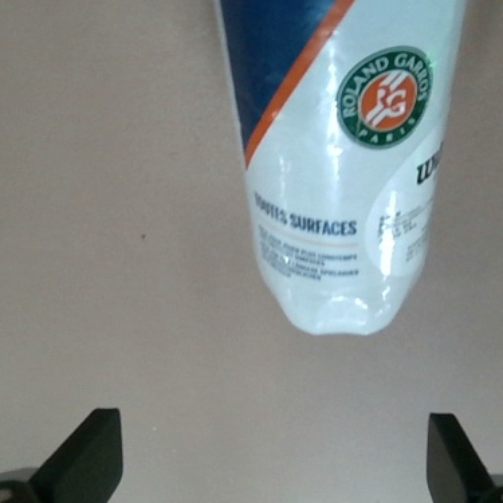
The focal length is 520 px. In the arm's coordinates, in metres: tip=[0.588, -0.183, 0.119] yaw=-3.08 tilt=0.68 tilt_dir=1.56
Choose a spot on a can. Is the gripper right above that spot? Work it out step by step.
Can: at (341, 11)
Going straight down, the gripper lands at: (290, 295)
Gap right in the picture ≈ 0.018 m
Gap up in the picture ≈ 0.113 m
Picture right, in the arm's axes = (cos(yaw), sin(yaw)) = (cos(-3.08), sin(-3.08)) = (-0.998, -0.062)
Picture up, in the arm's axes = (-sin(yaw), cos(yaw)) = (0.062, -0.998)
Move = gap right × picture right + gap up × picture up = 0.018 × (-0.998, -0.062) + 0.113 × (0.062, -0.998) = (-0.011, -0.114) m
Target = tip + move = (0.588, -0.183) + (-0.011, -0.114) = (0.577, -0.297) m
Length of the move = √((-0.011)² + (-0.114)²) = 0.115 m
Lined up (within 0.02 m)? 0.115 ≥ 0.02, so no
